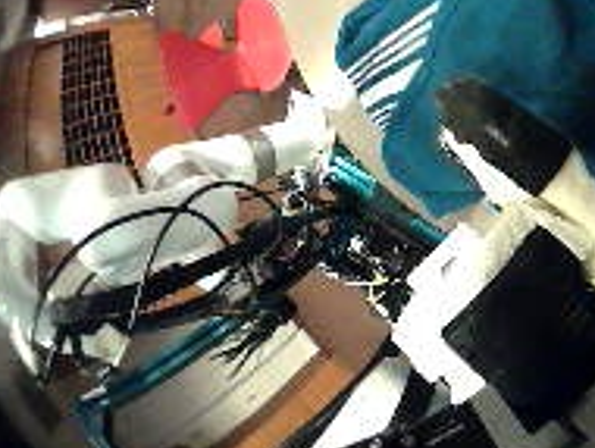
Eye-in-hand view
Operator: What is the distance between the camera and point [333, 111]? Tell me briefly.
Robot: Point [333, 111] appears at a camera distance of 33.1 centimeters.
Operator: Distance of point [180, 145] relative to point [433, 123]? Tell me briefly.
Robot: The distance separating point [433, 123] and point [180, 145] is roughly 34.6 centimeters.
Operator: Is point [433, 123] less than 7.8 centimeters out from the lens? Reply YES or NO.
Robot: NO
